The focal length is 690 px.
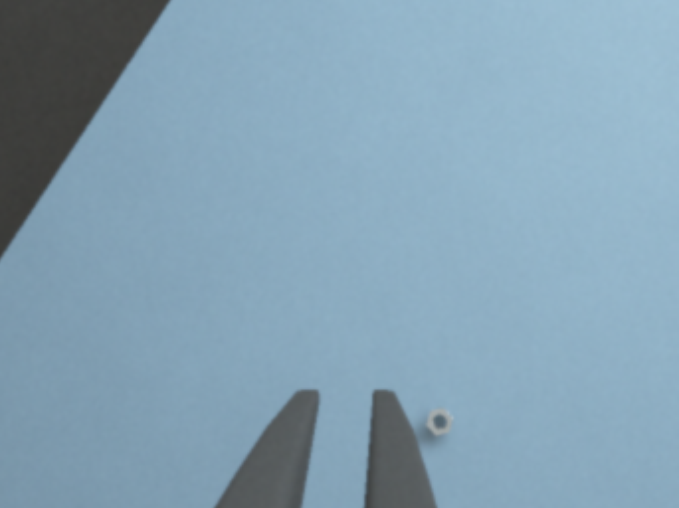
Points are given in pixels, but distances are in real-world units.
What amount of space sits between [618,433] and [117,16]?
2.142ft

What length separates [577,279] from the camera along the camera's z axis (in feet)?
1.234

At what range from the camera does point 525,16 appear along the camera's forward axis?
398mm

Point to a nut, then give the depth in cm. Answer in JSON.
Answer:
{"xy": [440, 412], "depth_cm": 37.9}

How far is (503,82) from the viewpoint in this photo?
0.397 meters

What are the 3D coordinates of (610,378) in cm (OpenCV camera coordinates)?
(14.8, 6.8, 36.7)

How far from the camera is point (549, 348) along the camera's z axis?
0.376 m

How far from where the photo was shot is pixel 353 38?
1.381 feet

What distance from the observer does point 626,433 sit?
36.3 cm

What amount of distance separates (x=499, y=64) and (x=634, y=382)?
198 millimetres

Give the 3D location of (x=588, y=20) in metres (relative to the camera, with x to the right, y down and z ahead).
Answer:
(0.149, -0.139, 0.390)

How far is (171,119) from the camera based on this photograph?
44.2 cm

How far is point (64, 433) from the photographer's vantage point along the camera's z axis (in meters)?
0.434
